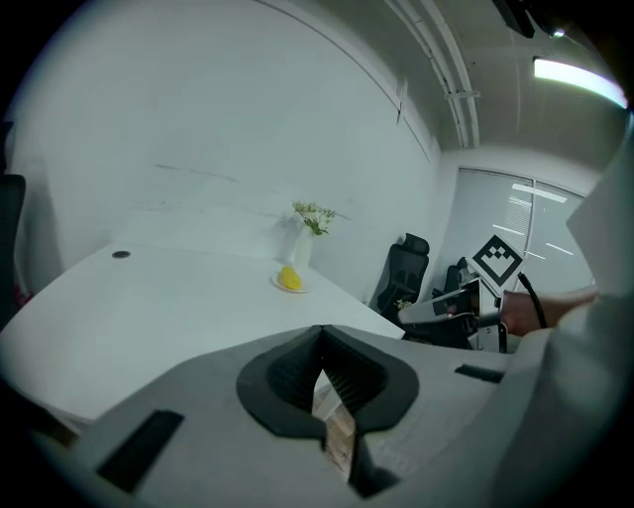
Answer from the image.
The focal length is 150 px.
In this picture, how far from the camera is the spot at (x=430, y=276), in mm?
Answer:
1911 millimetres, roughly.
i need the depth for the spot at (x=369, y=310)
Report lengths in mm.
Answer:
494 millimetres.
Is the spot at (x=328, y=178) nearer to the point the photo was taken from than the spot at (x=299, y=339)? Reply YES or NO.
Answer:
NO.
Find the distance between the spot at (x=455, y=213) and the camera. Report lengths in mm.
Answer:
Maybe 1688 millimetres.
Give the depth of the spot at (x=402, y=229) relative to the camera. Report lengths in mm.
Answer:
Its depth is about 1468 millimetres.
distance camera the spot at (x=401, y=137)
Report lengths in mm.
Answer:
The camera is 1066 millimetres from the spot at (x=401, y=137).
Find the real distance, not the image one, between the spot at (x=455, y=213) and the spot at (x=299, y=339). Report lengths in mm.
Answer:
My estimate is 2635 millimetres.
